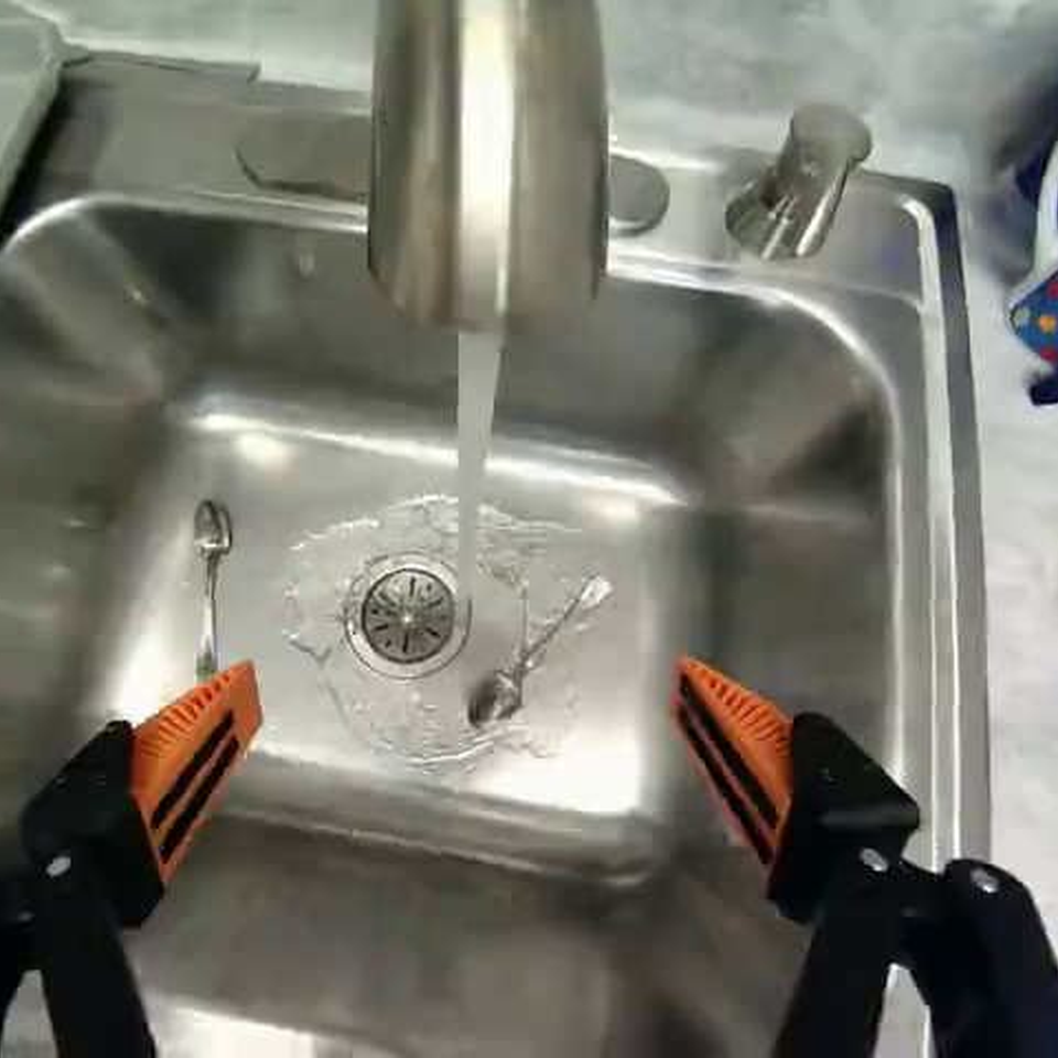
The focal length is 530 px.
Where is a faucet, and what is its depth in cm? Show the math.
Position in the image: (488, 203)
Edge pixels: (371, 166), (607, 166)
Size in the image = 607 − 371 = 236 px
Physical size ≈ 4.7 cm
Depth = focal length × physical size / size in the image = 530 × 4.7 / 236 = 10.6 cm
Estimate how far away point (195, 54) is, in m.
0.34
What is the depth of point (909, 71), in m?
0.28
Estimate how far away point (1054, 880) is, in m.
0.24
